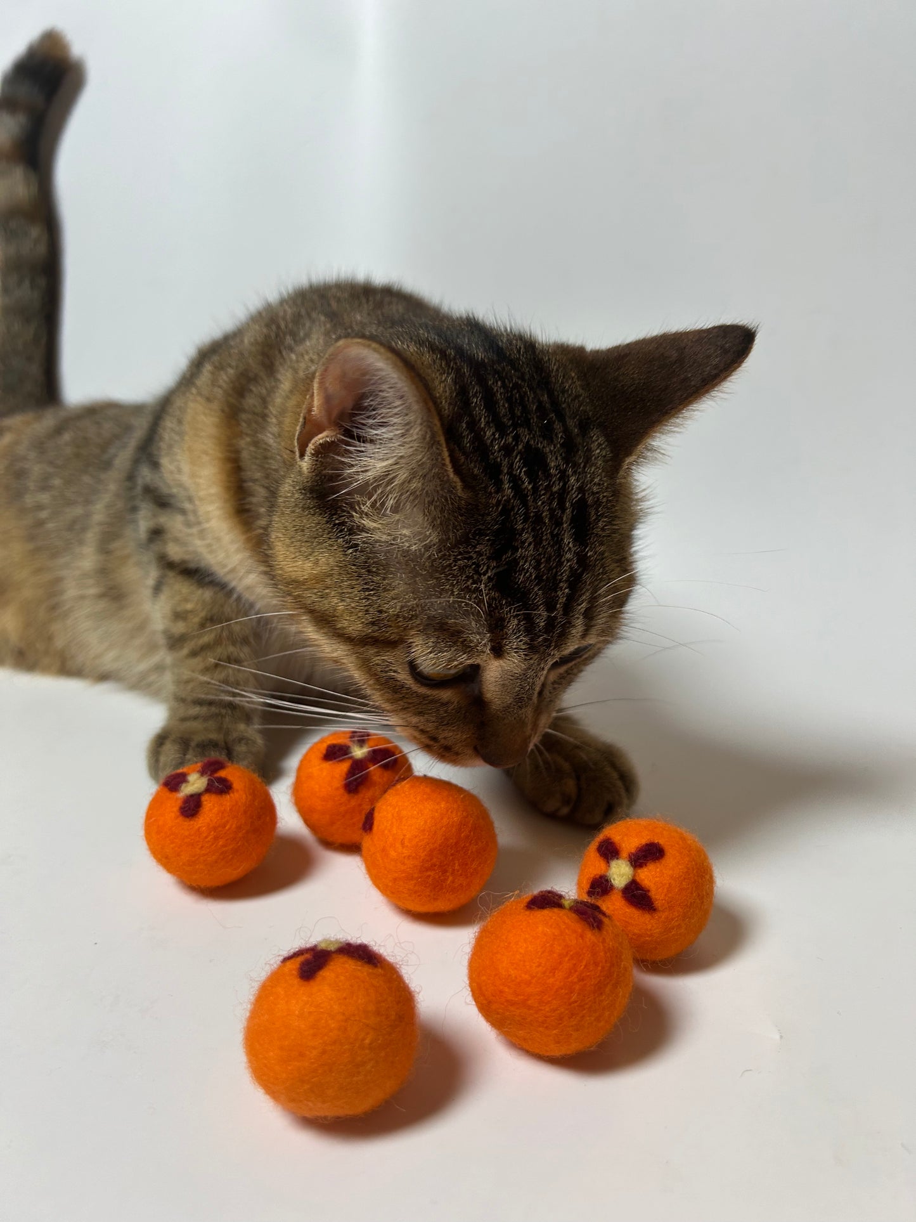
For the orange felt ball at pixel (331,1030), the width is 4 cm.
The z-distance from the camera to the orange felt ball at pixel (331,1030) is 28 cm.
